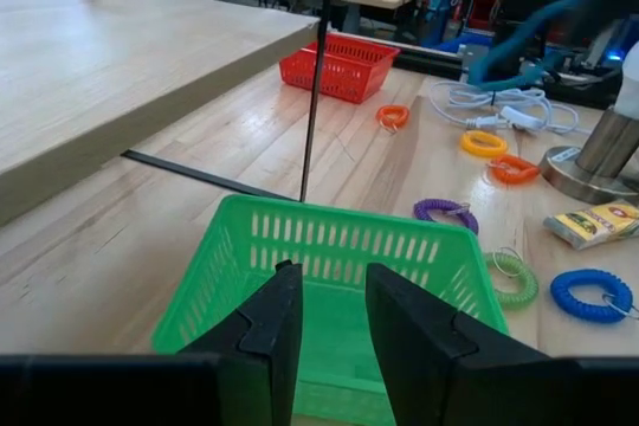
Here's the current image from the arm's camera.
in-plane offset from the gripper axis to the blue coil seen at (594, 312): 18.7 centimetres to the right, 9.3 centimetres down
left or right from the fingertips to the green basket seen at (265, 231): left
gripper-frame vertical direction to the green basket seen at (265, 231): down
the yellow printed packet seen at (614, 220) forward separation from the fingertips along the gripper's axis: 20.7 centimetres
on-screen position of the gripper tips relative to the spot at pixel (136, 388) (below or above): above
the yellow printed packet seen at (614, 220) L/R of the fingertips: right
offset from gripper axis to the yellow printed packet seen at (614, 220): 25.6 centimetres to the right, 5.8 centimetres down
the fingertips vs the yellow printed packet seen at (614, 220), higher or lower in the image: lower
